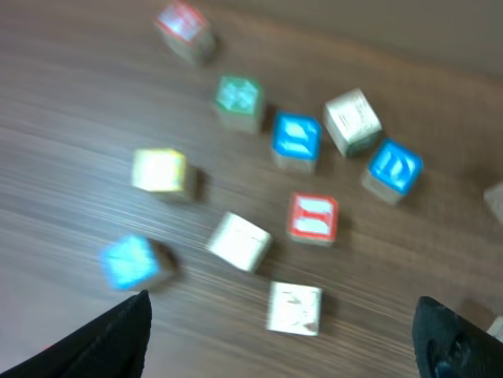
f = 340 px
Q1. The green-lettered cube seen at (239,98), left of the hand or right of it?
A1. From what I can see, left.

Q2. what's the forward distance to the yellow cube seen at (162,173) from the fingertips along the gripper's pointing direction
A2. That'd be 0.162 metres.

Q3. From the jaws, how far left or right is the yellow cube seen at (162,173)?
A3. Roughly 0.090 metres left.

